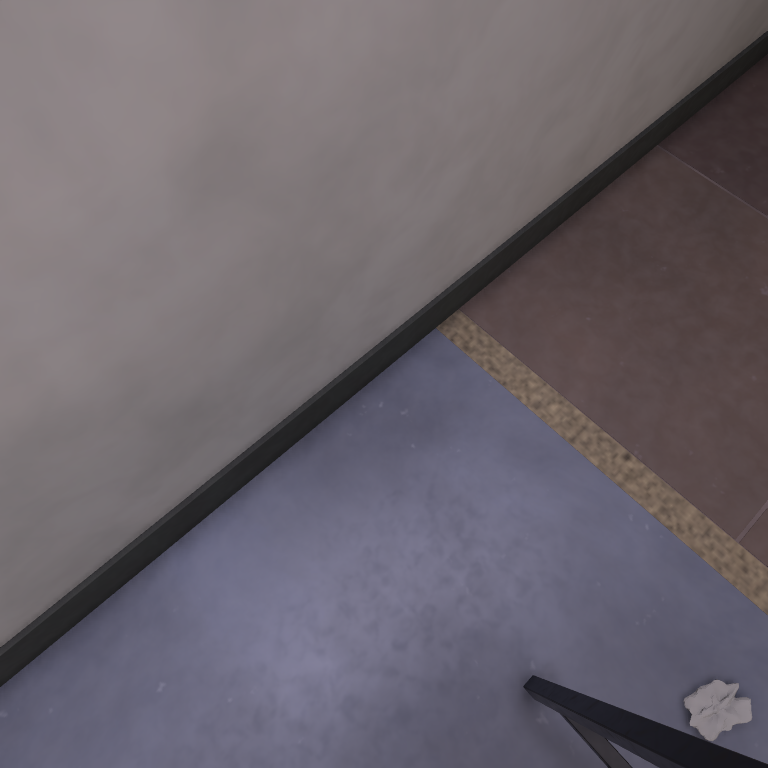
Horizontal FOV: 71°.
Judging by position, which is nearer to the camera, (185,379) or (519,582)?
(185,379)

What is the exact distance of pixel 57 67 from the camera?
1.178 ft

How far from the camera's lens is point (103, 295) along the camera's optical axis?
52.0 cm

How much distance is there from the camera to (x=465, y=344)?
48.39 inches

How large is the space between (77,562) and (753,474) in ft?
4.185

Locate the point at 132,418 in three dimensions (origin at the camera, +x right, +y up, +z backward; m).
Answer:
(-0.324, -0.044, -0.693)

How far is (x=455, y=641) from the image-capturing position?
982 mm

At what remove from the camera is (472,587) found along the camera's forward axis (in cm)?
101.9

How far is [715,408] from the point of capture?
1160mm

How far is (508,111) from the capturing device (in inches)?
31.95

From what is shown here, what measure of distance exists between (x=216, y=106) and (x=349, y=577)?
0.836 m

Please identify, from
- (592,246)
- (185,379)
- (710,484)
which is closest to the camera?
(185,379)

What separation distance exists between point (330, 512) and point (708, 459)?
0.788m

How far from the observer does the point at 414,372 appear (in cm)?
120.2

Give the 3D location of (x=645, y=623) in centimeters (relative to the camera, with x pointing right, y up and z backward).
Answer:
(48.3, -44.2, -99.1)

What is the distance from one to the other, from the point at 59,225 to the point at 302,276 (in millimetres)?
335

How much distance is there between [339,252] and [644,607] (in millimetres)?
851

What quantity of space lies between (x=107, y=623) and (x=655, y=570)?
1.039m

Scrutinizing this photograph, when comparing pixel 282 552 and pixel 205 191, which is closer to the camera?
pixel 205 191

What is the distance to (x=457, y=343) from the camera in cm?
123.0

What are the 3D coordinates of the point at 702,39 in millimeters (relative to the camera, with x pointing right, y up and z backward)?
(697, 754, -1175)

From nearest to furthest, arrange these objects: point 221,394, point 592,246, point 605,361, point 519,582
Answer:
1. point 221,394
2. point 519,582
3. point 605,361
4. point 592,246

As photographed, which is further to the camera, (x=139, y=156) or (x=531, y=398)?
(x=531, y=398)
